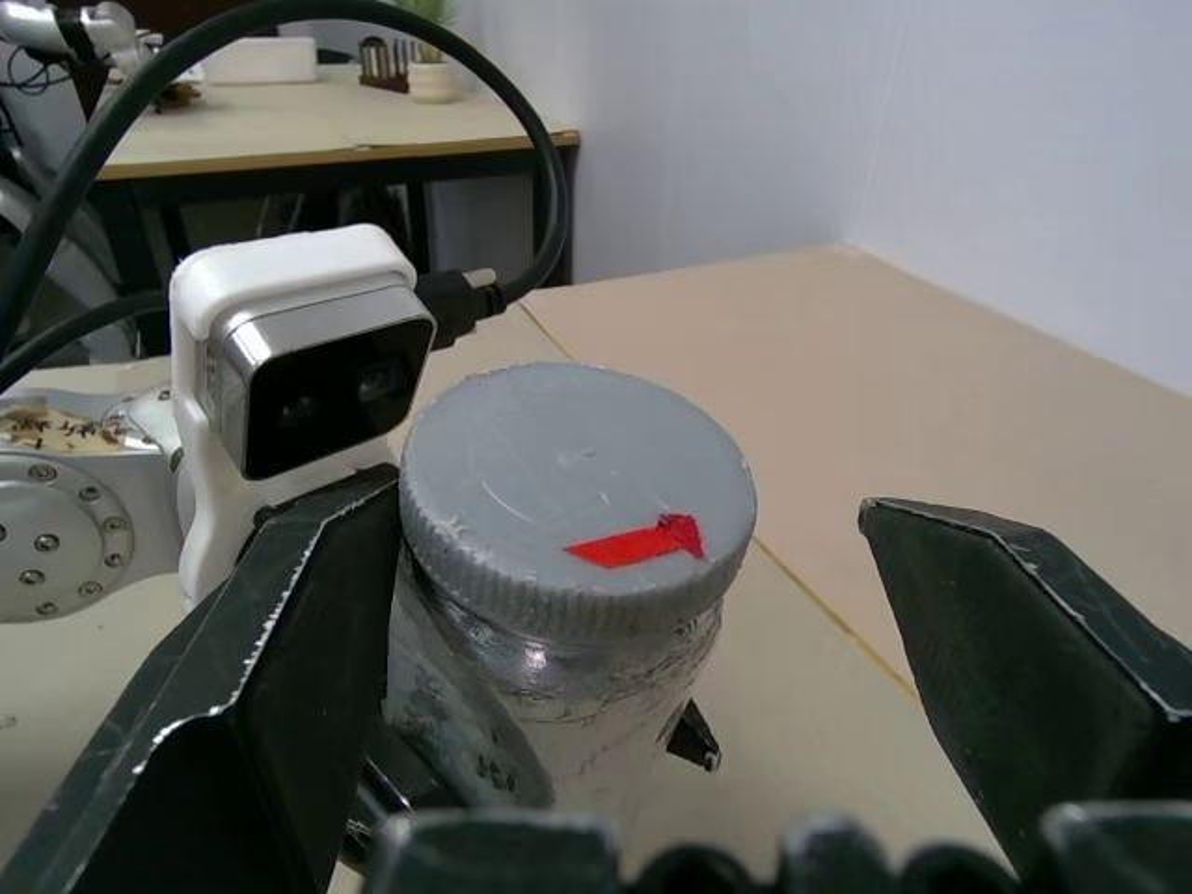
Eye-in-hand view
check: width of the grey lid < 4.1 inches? Yes
